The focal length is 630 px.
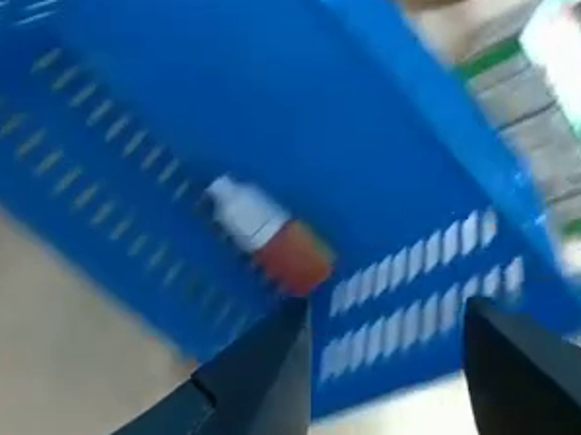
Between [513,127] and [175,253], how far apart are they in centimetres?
20.0

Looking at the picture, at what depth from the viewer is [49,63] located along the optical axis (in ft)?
0.639

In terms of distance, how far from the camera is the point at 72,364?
0.579 feet

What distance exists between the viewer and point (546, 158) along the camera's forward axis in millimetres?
320

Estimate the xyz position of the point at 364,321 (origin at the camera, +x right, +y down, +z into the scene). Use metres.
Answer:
(0.023, 0.032, 0.193)

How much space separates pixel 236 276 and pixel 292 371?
0.434ft

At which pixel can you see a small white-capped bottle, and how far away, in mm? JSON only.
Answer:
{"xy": [267, 241], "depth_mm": 208}

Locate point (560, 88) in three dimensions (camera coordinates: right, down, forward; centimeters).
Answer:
(13.4, -6.4, 30.4)

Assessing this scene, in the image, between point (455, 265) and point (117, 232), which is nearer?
point (455, 265)

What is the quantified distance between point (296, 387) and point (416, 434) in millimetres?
175

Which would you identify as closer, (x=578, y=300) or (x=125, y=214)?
(x=578, y=300)

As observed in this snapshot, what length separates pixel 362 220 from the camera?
20.5 centimetres

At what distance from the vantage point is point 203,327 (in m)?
0.202

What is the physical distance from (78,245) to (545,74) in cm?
22.9

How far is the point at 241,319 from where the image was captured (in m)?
0.210

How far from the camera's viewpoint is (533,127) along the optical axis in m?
0.314

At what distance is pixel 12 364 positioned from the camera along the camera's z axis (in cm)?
16.8

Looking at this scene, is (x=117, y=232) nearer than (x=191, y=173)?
Yes
